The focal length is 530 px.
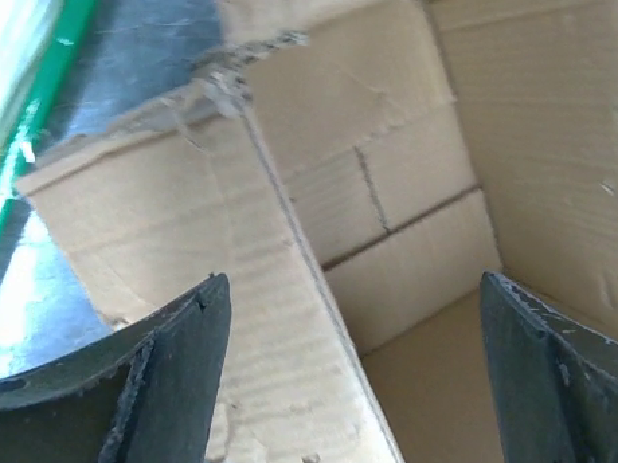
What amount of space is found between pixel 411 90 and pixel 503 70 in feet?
0.275

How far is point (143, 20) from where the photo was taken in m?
0.338

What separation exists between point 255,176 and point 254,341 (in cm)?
7.2

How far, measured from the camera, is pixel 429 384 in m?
0.376

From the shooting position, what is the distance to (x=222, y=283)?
145 mm

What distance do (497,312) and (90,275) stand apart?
16.6 centimetres

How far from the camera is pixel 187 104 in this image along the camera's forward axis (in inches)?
7.29

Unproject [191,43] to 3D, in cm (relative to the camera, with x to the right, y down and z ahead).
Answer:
(-7.6, -12.3, 34.9)

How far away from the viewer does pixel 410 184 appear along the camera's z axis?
0.420 metres

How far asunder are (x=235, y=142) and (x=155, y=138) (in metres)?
0.028

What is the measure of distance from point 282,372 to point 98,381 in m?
0.155

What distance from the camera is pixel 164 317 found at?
4.53 inches

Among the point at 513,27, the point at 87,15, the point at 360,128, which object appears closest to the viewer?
the point at 87,15

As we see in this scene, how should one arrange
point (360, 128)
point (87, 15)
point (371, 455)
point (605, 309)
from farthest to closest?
point (360, 128)
point (605, 309)
point (87, 15)
point (371, 455)

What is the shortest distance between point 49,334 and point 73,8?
21.2cm

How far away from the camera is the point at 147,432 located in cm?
9.5

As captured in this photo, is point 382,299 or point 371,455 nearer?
point 371,455

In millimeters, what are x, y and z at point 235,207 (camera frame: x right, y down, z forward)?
(-27, -9, 201)

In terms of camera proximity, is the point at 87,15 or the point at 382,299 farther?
the point at 382,299

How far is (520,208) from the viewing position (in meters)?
0.389

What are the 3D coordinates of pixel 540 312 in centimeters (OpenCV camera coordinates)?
(5.0, 1.7, 10.9)

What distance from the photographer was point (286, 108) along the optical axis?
37.7cm

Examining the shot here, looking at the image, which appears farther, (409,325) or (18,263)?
(409,325)
